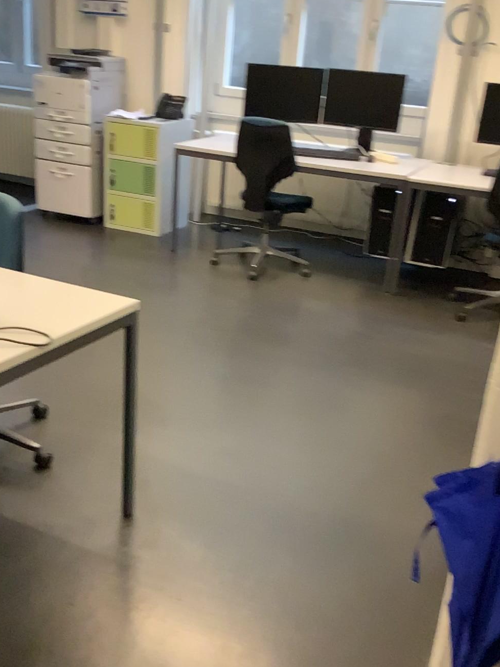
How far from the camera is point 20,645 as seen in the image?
202 cm

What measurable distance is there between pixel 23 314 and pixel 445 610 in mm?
1300

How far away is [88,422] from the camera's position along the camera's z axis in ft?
10.5

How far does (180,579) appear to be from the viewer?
234cm

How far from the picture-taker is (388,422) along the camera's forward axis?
11.1ft

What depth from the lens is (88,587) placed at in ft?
7.41

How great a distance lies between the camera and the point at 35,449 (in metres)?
2.87

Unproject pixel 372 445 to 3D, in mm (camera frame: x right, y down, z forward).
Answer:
(480, 439, 3194)

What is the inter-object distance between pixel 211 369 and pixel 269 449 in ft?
2.62

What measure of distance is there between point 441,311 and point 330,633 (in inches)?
119

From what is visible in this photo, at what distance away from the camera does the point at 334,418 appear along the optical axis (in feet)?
11.1

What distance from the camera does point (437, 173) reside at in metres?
4.92

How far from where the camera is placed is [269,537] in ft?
8.43

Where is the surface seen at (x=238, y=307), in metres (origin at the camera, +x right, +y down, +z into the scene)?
(-0.07, -0.15, 4.71)

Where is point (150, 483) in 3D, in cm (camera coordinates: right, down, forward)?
(-35, 52, 282)
